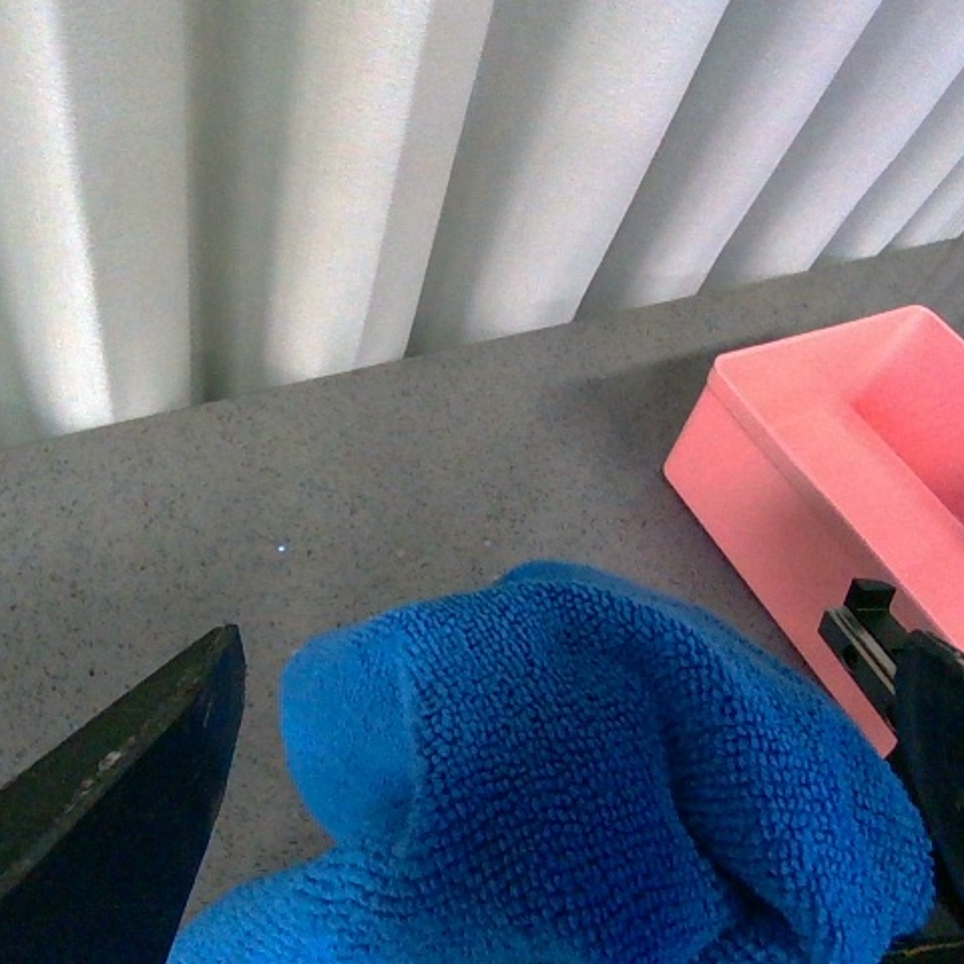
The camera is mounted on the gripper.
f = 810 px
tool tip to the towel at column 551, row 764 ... 1.3 cm
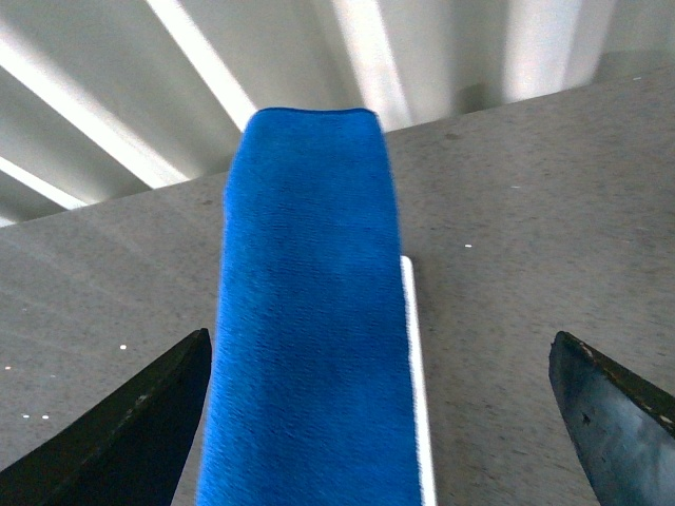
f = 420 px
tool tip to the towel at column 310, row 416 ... 10.7 cm
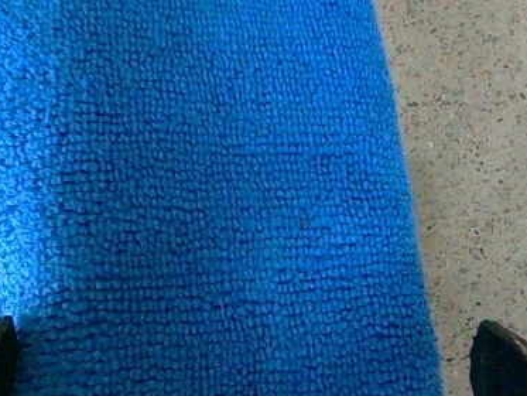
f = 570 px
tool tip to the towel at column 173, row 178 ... 3.2 cm
